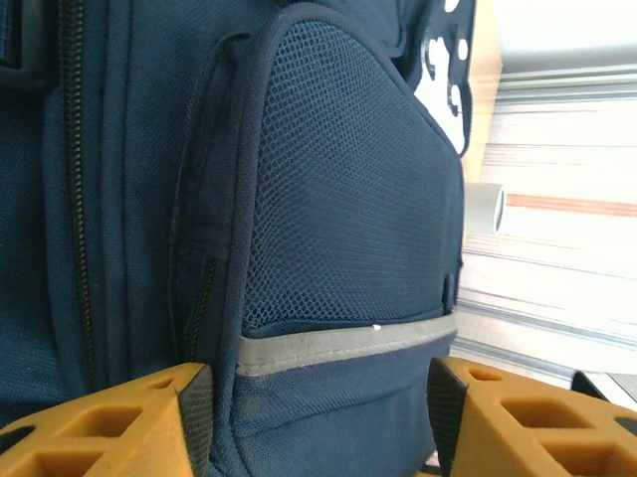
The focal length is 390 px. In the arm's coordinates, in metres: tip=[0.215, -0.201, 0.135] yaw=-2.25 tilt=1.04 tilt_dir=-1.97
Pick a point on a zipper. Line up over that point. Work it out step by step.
Zipper: pixel (211, 263)
Going straight down, the gripper lands at: (272, 361)
Gap right in the image: about -0.007 m
Gap up in the image: about 0.026 m
Image right, in the arm's axes = (cos(yaw), sin(yaw)) = (cos(-2.25), sin(-2.25)) = (-0.628, -0.778)
Image up, in the arm's axes = (-sin(yaw), cos(yaw)) = (0.778, -0.628)
Move = gap right * image right + gap up * image up = -0.007 * (-0.628, -0.778) + 0.026 * (0.778, -0.628) = (0.025, -0.011) m
Target = tip + move = (0.215, -0.201) + (0.025, -0.011) = (0.240, -0.212) m
Length of the move = sqrt(0.025^2 + (-0.011)^2) = 0.027 m
Lined up already (within 0.02 m)? 0.027 >= 0.02, so no
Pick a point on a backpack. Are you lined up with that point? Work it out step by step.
Backpack: pixel (233, 198)
Going straight down, the gripper lands at: (272, 361)
Gap right in the image: about -0.003 m
Gap up in the image: about 0.042 m
Image right, in the arm's axes = (cos(yaw), sin(yaw)) = (cos(-2.25), sin(-2.25)) = (-0.628, -0.778)
Image up, in the arm's axes = (-sin(yaw), cos(yaw)) = (0.778, -0.628)
Move = gap right * image right + gap up * image up = -0.003 * (-0.628, -0.778) + 0.042 * (0.778, -0.628) = (0.035, -0.024) m
Target = tip + move = (0.215, -0.201) + (0.035, -0.024) = (0.250, -0.225) m
Length of the move = sqrt(0.035^2 + (-0.024)^2) = 0.042 m
Lined up (within 0.02 m)? 0.042 >= 0.02, so no
